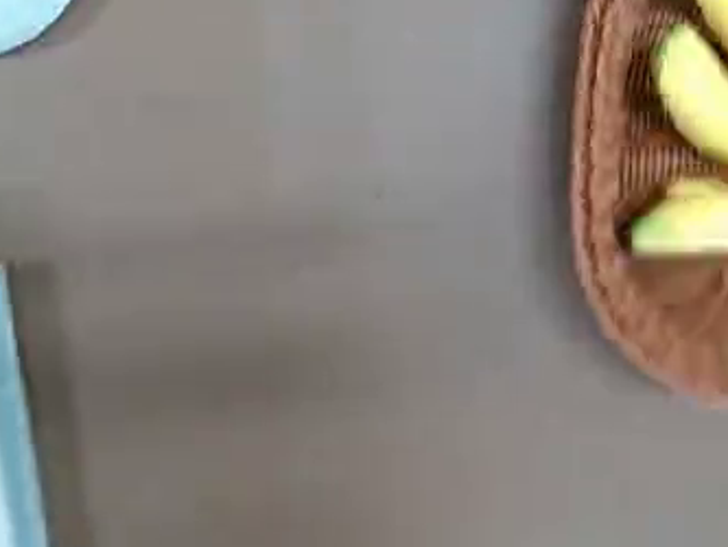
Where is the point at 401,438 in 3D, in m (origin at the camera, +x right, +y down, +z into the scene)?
(0.027, 0.121, 0.619)

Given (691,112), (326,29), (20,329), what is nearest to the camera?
(691,112)

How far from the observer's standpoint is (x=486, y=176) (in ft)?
1.916

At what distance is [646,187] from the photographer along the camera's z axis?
569 millimetres

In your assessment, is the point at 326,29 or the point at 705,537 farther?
the point at 705,537

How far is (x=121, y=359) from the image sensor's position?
2.028 feet

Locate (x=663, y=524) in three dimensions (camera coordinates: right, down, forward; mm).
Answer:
(221, 185, 621)

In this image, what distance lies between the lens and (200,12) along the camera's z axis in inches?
22.61

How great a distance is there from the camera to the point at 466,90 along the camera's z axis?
1.887 feet

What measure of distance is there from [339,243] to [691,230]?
0.232 meters

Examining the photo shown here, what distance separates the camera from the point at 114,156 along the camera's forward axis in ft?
1.946

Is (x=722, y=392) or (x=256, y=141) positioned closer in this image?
(x=722, y=392)

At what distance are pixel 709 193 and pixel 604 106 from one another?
8.6 cm

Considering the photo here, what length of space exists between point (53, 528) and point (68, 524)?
13 millimetres

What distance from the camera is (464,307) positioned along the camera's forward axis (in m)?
0.600

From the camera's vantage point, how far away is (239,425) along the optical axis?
62.3 cm

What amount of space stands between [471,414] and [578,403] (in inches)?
3.04

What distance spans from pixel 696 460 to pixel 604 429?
7.1 cm

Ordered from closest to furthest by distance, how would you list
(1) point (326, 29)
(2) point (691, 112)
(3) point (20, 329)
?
(2) point (691, 112) → (1) point (326, 29) → (3) point (20, 329)

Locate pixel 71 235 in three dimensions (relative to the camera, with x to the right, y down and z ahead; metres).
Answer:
(-0.209, -0.027, 0.604)

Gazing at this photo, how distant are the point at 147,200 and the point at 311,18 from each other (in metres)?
0.170

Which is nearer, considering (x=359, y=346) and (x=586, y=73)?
(x=586, y=73)

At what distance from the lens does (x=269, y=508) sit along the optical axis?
632mm
